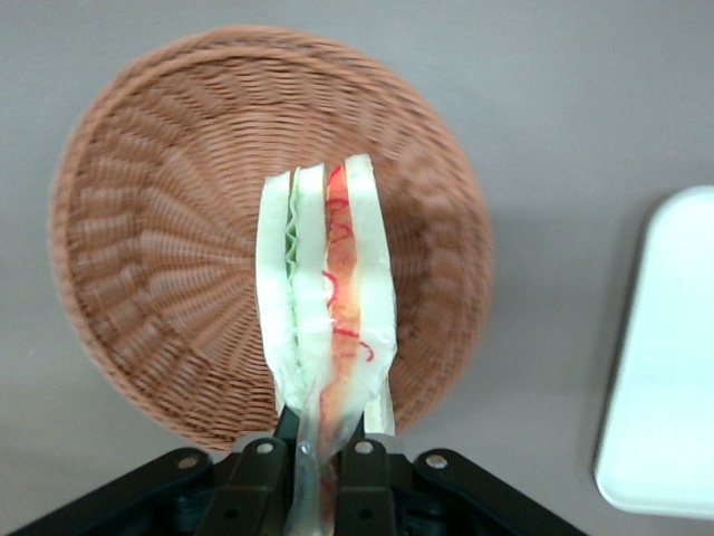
**how far away is the point at (547, 103) from the camera in this shot**
293 millimetres.

**Point to the cream-white tray, then give the depth in millimeters. Write 'N/A' for anything that's not in the picture.**
(665, 357), 333 millimetres

**Where in the image do you see the sandwich, and how far from the camera (in millimeters)? Write 'N/A' for anything that's not in the picture.**
(325, 300), 145 millimetres

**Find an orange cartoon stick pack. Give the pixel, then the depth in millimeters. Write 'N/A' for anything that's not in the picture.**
N/A

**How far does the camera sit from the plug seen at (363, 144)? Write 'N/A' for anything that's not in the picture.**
N/A

